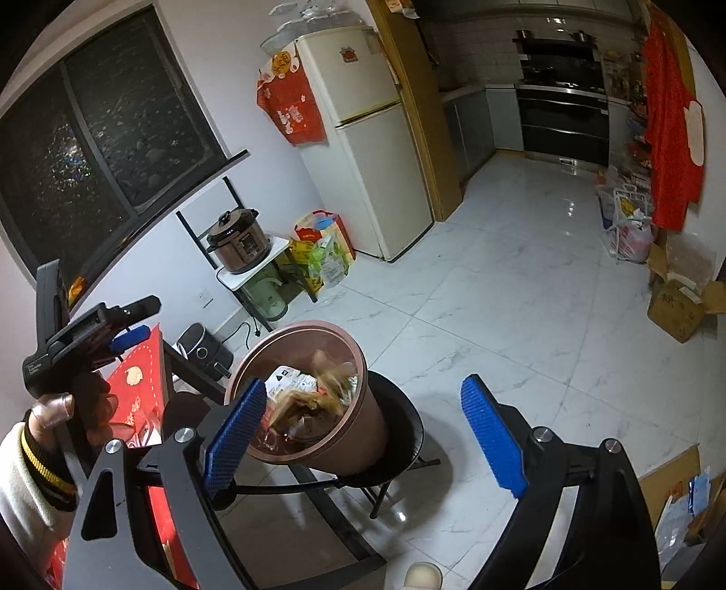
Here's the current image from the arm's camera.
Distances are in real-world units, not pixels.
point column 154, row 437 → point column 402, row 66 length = 178.3 centimetres.
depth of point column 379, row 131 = 123.1 centimetres.
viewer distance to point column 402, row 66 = 108.6 centimetres.
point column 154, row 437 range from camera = 37.5 centimetres.
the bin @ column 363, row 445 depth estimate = 43.2 centimetres.
